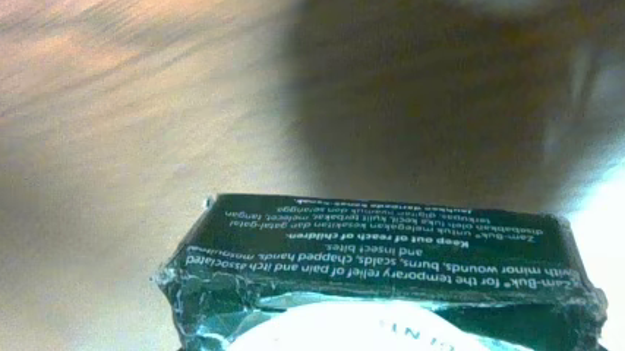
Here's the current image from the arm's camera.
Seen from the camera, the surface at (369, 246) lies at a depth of 6.7cm.
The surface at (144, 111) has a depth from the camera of 13.4cm.
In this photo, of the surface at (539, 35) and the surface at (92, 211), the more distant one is the surface at (92, 211).
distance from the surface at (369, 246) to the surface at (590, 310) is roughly 3.0cm
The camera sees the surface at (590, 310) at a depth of 5.6cm.
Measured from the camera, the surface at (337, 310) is 6.1cm away.
